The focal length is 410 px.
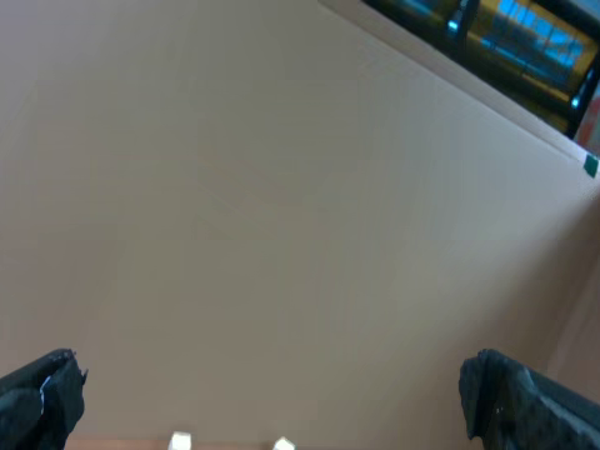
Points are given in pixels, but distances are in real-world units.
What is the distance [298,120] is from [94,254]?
1.166 ft

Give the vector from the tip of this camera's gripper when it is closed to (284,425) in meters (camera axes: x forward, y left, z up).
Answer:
(0.667, 0.024, -0.345)

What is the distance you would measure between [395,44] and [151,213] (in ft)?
1.507

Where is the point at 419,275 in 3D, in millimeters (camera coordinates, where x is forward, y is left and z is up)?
(782, -226, -96)

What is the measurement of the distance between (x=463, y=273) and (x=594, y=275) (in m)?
0.364

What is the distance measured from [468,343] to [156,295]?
65.4 cm

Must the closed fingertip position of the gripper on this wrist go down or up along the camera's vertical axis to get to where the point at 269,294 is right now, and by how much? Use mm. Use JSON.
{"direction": "down", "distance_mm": 82}

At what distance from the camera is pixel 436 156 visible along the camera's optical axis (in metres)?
0.728

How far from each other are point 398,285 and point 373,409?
27.3cm

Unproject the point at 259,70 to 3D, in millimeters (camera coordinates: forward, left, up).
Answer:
(578, 59, 221)

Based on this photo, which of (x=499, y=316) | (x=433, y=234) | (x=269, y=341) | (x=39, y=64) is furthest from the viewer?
(x=499, y=316)

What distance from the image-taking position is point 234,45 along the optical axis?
0.557 m

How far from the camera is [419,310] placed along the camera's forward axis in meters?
0.806

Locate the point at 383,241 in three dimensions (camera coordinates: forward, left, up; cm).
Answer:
(73.2, -14.7, -3.0)

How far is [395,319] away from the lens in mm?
789

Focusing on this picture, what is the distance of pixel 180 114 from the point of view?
1.816 feet

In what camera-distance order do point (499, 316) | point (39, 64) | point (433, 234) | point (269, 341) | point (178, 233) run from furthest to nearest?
point (499, 316)
point (433, 234)
point (269, 341)
point (178, 233)
point (39, 64)

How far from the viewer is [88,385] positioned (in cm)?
60.4

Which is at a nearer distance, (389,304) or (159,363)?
(159,363)

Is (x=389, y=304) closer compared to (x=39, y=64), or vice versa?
(x=39, y=64)

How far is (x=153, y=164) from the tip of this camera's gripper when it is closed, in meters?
0.517

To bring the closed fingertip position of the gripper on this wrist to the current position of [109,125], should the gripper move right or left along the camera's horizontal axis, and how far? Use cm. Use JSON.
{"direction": "left", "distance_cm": 24.7}

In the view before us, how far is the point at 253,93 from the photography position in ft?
1.914

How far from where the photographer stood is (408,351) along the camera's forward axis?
2.705 ft

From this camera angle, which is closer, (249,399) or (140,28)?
(140,28)

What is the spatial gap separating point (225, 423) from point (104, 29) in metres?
0.648

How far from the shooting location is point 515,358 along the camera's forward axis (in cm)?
95.0
